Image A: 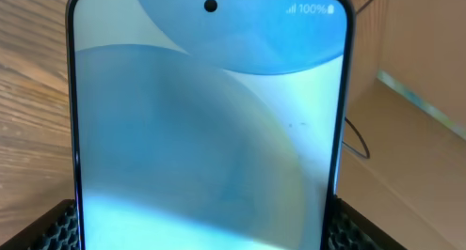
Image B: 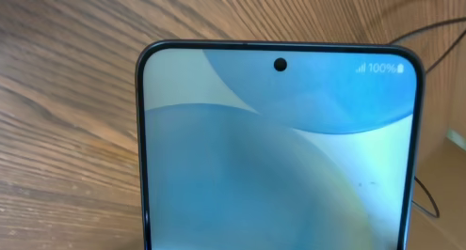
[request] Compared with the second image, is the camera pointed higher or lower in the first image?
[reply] lower
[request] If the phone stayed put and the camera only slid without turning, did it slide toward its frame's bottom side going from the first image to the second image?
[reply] no
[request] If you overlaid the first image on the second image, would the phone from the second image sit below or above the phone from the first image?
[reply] below
